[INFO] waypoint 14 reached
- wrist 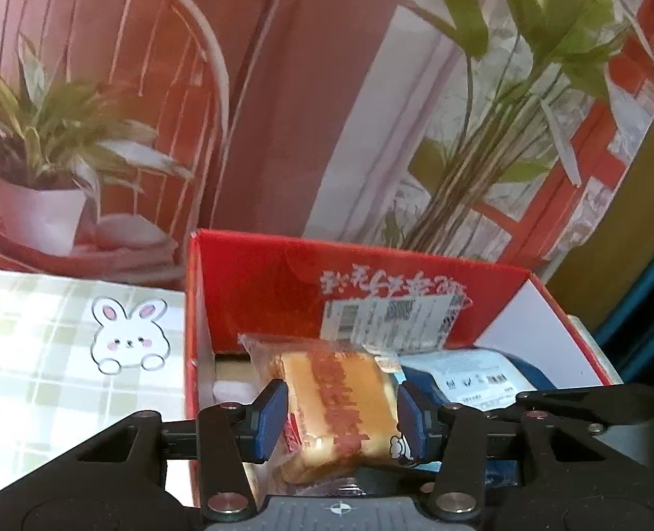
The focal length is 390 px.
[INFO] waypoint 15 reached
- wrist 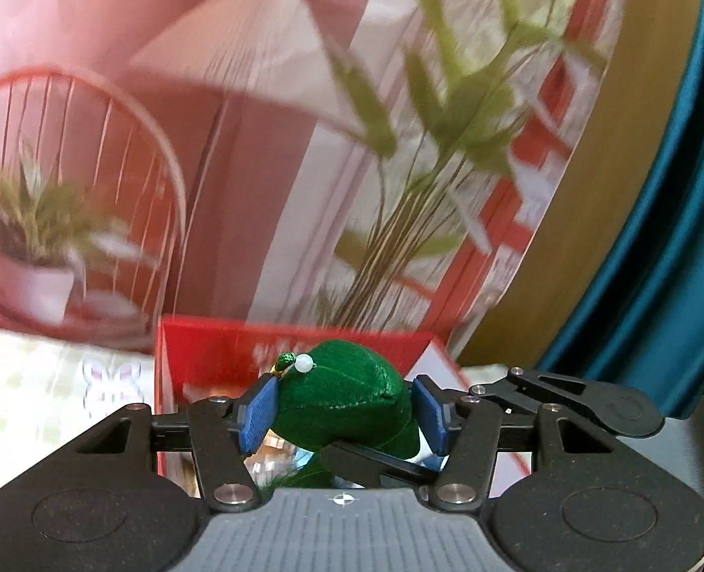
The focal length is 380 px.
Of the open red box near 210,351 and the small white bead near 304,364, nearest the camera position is the small white bead.
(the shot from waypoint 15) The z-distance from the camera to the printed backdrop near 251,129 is 0.380 m.
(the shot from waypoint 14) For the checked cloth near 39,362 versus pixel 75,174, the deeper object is pixel 75,174.
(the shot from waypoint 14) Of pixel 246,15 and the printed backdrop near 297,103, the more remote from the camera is the printed backdrop near 297,103.
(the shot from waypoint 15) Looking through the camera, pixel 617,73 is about 0.447 m away.
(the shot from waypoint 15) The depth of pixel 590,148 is 0.521 m.
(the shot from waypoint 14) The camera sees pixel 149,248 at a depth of 0.421 m.
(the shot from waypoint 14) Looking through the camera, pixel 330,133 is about 0.380 m away.
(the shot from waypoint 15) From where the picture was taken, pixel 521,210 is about 0.535 m away.
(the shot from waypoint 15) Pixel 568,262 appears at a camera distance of 0.646 m.
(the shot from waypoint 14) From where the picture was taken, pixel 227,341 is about 0.294 m away.
